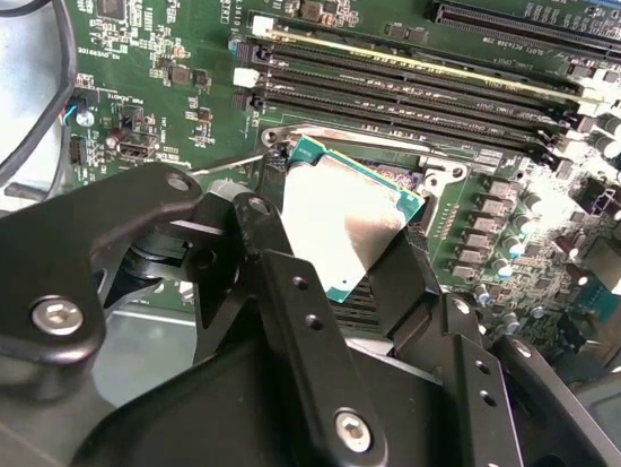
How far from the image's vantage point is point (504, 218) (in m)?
0.238

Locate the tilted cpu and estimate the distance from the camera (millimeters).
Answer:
(343, 224), 142 millimeters

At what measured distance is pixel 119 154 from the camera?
8.60 inches

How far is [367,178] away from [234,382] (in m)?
0.088

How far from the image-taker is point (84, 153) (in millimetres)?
216

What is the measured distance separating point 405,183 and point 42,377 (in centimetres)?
18.9

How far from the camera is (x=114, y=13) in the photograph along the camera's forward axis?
0.186 meters

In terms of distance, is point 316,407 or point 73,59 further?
point 73,59

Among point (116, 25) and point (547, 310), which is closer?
point (116, 25)

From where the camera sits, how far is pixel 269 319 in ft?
0.271

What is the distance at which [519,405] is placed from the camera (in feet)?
0.340

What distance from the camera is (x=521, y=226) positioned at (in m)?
0.232

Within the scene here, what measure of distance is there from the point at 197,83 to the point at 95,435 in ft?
0.566

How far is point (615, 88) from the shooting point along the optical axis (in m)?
0.203

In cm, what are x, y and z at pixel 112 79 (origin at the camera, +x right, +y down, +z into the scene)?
(-8.9, -6.9, 20.0)

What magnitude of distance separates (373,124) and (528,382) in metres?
0.136

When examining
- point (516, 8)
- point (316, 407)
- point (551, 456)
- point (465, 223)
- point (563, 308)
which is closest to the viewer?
point (316, 407)

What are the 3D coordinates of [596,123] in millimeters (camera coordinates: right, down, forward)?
(136, -52, 212)
